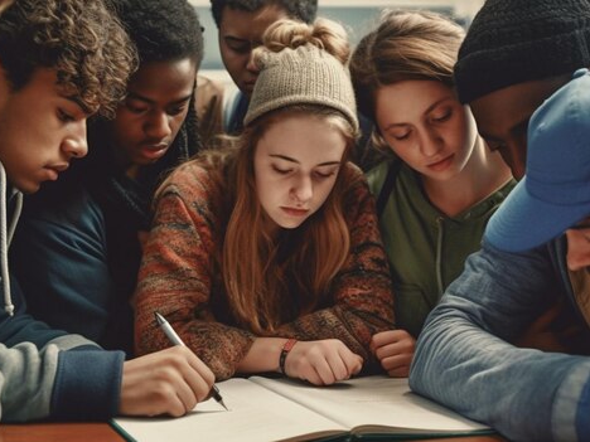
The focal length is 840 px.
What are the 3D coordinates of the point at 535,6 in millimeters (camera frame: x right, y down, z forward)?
(352, -314, 1225)

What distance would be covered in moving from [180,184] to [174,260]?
0.14m

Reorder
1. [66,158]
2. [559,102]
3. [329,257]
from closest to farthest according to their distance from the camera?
1. [559,102]
2. [66,158]
3. [329,257]

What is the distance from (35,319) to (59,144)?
305 millimetres

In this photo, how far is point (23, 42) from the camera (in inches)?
44.1

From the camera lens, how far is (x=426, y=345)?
1140 mm

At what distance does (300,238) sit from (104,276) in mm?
335

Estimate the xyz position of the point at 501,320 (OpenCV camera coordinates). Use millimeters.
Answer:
(282, 136, 1143)

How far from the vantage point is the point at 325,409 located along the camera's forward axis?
1.04 metres

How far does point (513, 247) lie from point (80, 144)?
60 centimetres

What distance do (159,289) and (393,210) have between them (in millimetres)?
450

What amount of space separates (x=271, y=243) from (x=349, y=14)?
1.98m

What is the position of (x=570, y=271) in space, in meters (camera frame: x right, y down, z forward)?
(0.37, 0.07, 1.11)

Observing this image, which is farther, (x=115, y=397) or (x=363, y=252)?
(x=363, y=252)

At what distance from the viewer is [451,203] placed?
144 cm

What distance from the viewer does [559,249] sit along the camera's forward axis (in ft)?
3.65

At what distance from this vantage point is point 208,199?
1379mm

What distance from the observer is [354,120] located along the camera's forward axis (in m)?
1.39

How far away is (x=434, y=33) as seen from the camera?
4.68ft

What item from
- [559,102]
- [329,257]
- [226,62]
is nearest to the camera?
[559,102]

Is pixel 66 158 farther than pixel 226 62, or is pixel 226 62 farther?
pixel 226 62

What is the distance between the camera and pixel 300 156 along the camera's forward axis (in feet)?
4.36

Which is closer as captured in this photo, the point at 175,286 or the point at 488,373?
the point at 488,373
